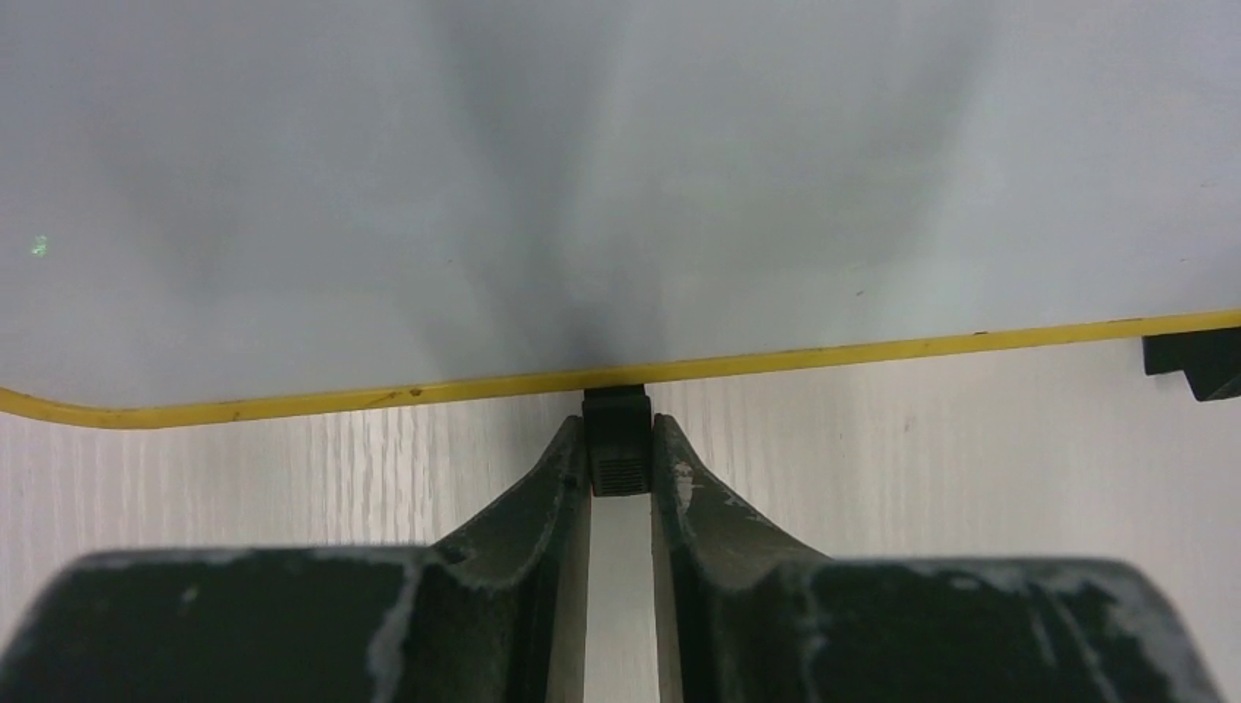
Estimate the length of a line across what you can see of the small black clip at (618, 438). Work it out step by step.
Actual size ≈ 2.4 cm
Edge pixels: (614, 386), (624, 496)
Apparent size = √((624 − 614)² + (496 − 386)²) = 110 px
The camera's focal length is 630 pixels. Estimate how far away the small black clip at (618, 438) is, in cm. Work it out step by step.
Distance = focal length × actual size / apparent size = 630 × 2.4 / 110 = 13.7 cm
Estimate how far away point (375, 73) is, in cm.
7.0
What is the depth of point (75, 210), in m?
0.082
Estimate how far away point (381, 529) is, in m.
0.146
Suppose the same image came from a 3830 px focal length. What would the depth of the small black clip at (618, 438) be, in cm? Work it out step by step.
Distance = focal length × actual size / apparent size = 3830 × 2.4 / 110 = 83.6 cm
